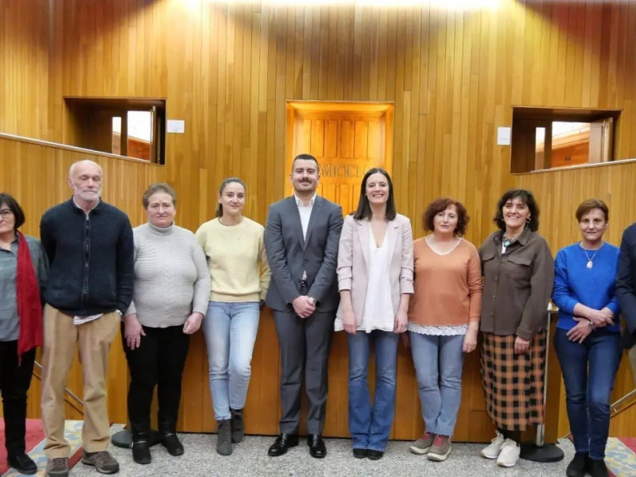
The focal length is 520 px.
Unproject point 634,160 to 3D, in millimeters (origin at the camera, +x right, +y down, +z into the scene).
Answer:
(2753, -680, 4500)

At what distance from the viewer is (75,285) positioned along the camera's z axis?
2.22 metres

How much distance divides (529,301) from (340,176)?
4059 millimetres

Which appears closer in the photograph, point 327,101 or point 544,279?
point 544,279

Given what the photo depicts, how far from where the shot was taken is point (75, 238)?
223cm

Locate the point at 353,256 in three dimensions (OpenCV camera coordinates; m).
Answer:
(0.17, 0.09, 2.54)

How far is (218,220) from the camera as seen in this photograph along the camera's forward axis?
8.82ft

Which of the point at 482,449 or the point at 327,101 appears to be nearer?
the point at 482,449

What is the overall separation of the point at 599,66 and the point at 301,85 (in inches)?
133

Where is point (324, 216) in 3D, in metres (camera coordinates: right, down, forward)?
(0.03, -0.11, 2.58)

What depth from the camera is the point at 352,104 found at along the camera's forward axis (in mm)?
5934

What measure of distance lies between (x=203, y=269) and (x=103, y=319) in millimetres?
503

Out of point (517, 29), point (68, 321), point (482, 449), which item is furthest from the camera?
point (517, 29)

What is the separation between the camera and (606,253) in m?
2.38

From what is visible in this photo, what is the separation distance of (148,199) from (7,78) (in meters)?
3.77

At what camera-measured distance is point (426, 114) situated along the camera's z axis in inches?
231

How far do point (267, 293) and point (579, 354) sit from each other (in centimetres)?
149

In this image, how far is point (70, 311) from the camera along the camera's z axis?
224 cm

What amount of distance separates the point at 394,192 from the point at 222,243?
360cm

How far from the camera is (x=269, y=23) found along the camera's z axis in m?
5.81

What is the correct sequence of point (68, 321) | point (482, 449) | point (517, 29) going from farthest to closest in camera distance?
point (517, 29) > point (482, 449) > point (68, 321)

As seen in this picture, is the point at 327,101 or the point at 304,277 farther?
the point at 327,101

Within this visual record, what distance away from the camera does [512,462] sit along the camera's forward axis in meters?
2.48
